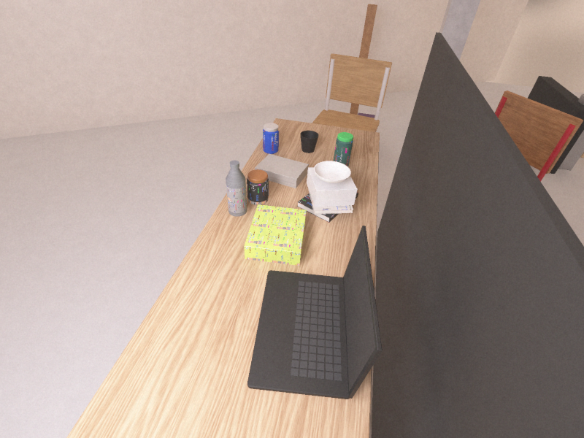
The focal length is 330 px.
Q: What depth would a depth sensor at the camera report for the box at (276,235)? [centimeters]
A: 99.3 cm
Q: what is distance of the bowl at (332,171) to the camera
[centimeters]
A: 119.1 cm
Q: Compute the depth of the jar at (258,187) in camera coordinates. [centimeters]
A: 113.6 cm
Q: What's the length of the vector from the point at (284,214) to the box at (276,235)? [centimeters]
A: 10.2 cm
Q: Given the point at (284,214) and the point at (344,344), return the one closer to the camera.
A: The point at (344,344)
